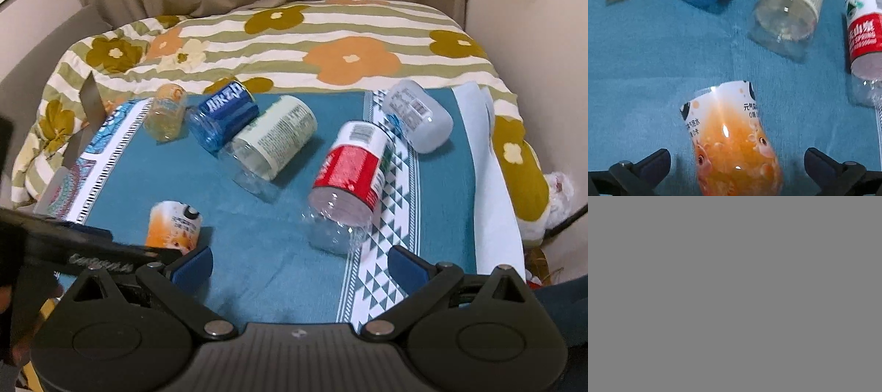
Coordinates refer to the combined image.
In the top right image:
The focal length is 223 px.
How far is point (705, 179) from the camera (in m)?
0.135
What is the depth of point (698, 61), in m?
0.210
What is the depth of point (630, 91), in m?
0.193
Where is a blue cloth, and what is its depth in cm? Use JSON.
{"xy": [628, 72], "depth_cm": 19.8}
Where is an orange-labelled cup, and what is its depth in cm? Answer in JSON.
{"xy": [732, 150], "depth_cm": 13.3}
